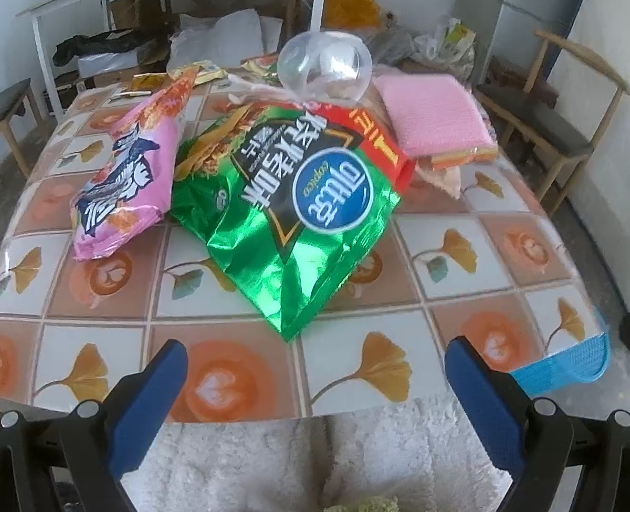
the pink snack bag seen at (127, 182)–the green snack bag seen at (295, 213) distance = 5 inches.
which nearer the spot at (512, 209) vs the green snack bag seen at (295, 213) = The green snack bag seen at (295, 213).
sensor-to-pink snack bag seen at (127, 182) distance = 8 inches.
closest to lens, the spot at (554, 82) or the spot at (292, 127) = The spot at (292, 127).
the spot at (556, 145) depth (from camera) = 27 inches.
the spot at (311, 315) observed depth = 8 inches.
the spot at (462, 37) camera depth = 55 inches.
